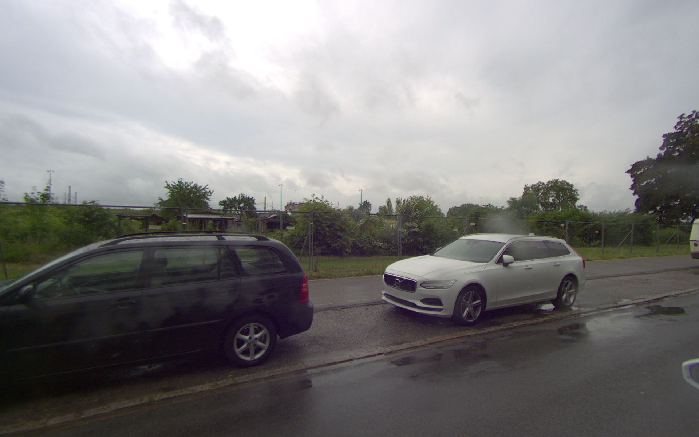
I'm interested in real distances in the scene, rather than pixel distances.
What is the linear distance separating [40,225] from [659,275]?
23853 mm

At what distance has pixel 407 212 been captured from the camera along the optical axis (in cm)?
2245

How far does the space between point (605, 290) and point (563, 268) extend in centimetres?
267

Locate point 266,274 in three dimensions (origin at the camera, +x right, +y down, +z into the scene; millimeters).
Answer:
(-1026, 615, 4308)

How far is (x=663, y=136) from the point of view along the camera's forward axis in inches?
2060

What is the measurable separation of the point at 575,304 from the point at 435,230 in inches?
563

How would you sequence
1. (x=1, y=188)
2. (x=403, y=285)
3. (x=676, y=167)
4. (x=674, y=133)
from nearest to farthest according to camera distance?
1. (x=403, y=285)
2. (x=1, y=188)
3. (x=676, y=167)
4. (x=674, y=133)

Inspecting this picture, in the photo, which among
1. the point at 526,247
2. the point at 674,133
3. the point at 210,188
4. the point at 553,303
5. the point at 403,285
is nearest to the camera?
the point at 403,285

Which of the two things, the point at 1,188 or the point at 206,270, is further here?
the point at 1,188

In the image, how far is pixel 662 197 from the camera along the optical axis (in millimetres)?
48755

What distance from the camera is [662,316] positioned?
6.49 m

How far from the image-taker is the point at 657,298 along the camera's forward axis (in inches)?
330

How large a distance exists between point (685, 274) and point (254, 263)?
14575 millimetres

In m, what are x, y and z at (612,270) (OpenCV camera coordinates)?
(9.21, 1.67, 12.67)

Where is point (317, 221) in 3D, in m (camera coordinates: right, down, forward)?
(-1.79, 0.02, 18.54)

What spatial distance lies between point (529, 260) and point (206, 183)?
69.8 metres

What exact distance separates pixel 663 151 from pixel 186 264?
65962 millimetres

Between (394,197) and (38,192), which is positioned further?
(394,197)

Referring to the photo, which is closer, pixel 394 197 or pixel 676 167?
pixel 394 197

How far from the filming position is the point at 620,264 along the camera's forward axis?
1439cm

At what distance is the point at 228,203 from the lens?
38497mm

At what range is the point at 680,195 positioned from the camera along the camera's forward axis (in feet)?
157

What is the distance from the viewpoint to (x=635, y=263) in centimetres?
1459
